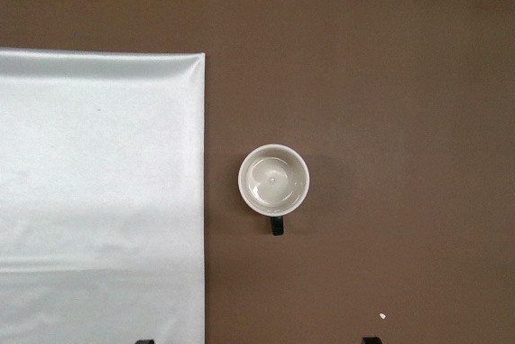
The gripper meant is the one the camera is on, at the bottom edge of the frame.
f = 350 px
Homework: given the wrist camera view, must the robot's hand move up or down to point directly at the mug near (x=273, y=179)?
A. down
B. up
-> B
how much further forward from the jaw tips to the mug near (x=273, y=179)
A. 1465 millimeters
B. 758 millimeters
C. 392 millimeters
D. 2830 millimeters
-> C
